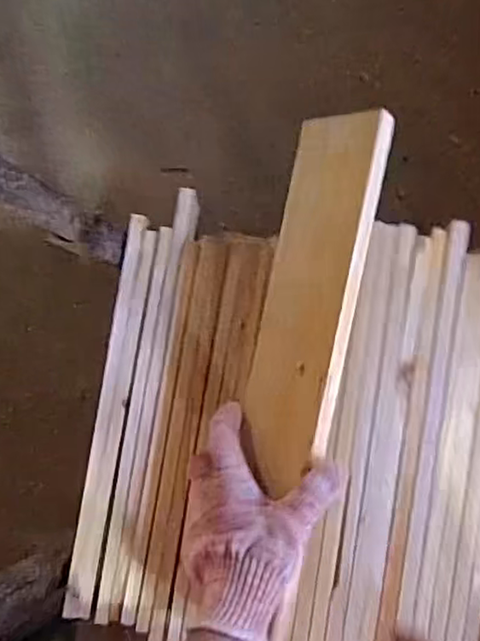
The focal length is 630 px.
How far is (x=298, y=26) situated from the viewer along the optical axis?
46.21 inches

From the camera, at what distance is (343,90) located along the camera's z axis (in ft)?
3.88

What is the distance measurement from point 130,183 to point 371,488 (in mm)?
784

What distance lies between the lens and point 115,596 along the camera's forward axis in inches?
29.56

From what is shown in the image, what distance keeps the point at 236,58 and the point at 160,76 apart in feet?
0.49

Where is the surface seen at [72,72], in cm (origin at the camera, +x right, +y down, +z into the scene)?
(-30.8, -45.9, 123.9)

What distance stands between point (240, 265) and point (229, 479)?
0.35 metres

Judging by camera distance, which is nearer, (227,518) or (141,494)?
(227,518)

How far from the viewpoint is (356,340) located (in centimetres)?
65.6

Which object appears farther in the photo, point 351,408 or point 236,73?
point 236,73

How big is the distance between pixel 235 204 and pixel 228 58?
26.3 centimetres

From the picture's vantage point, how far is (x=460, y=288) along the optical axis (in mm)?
637

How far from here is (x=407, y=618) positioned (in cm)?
60.9

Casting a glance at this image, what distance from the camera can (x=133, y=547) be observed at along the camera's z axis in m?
0.75

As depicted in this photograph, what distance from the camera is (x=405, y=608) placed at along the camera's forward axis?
0.61 m

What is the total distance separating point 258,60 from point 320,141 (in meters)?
0.75

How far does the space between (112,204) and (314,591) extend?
2.637 ft

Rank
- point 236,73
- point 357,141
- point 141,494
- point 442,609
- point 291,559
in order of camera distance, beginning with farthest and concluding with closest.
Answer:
1. point 236,73
2. point 141,494
3. point 442,609
4. point 357,141
5. point 291,559

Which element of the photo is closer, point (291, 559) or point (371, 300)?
point (291, 559)

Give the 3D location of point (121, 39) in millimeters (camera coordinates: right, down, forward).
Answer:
(-216, -520, 1233)

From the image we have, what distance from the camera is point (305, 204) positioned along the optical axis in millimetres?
522

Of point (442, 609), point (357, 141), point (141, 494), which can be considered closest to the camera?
point (357, 141)

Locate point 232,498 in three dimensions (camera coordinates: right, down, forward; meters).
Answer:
(-0.004, 0.135, 0.468)
